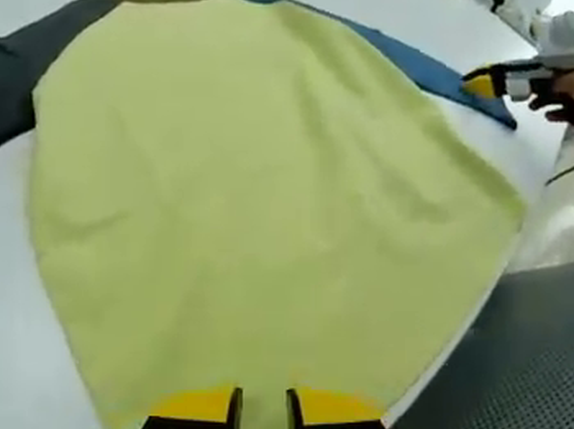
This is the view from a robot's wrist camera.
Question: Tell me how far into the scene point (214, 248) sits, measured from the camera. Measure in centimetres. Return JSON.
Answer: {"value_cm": 17}

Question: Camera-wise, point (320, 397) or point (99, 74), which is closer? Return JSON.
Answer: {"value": "point (320, 397)"}

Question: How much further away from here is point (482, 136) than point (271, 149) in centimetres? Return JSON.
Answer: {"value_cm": 13}

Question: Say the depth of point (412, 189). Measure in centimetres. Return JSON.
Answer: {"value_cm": 25}

